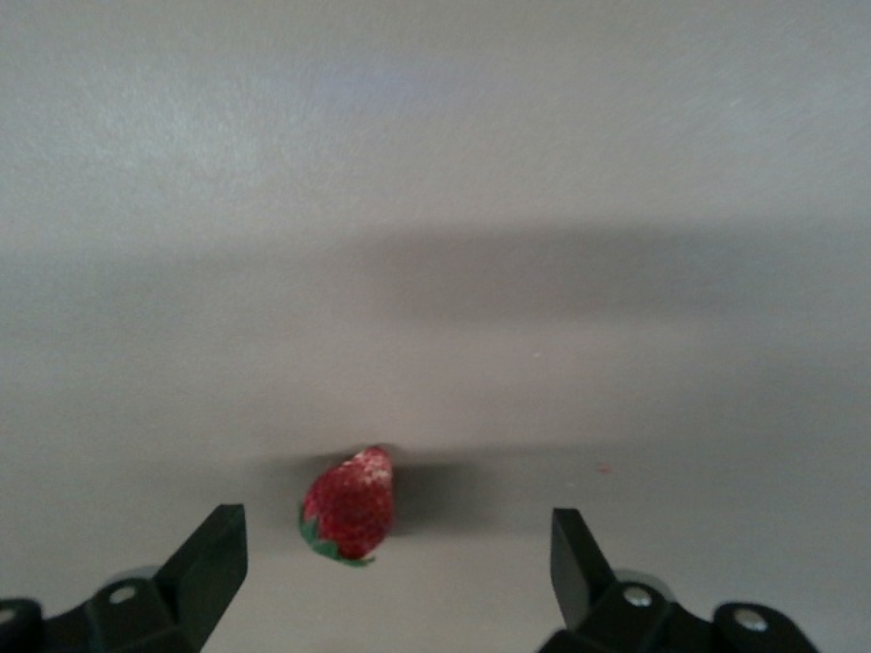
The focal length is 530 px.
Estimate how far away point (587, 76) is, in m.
0.157
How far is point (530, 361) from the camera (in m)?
0.179
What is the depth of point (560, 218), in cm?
16.8
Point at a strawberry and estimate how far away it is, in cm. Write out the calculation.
Location: (346, 510)
Edge pixels: (346, 460), (346, 563)
Apparent span = 563 - 460 = 103 px
Actual span ~ 3.3 cm
Distance from the camera = focal length * actual span / apparent span = 530 * 3.3 / 103 = 17.0 cm
